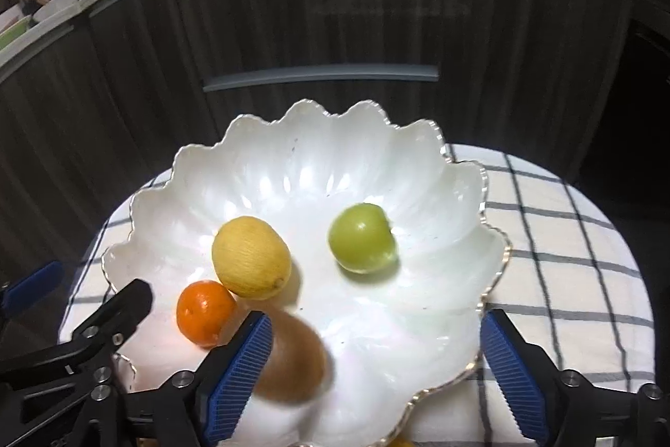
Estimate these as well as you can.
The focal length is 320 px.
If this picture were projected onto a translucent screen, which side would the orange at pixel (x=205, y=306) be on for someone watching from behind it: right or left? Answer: Right.
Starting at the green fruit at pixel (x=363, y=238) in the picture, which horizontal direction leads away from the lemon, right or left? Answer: Right.
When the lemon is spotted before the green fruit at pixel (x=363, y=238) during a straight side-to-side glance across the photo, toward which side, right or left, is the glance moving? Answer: Right.
